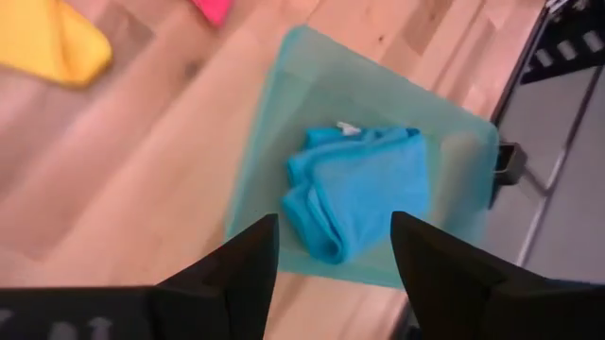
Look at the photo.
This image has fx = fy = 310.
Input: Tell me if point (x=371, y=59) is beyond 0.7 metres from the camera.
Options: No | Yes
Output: No
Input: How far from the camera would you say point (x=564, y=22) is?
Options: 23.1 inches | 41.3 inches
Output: 23.1 inches
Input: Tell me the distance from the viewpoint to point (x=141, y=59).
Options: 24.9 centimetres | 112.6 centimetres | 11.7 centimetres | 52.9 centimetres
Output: 24.9 centimetres
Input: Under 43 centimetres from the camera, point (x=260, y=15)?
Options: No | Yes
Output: Yes
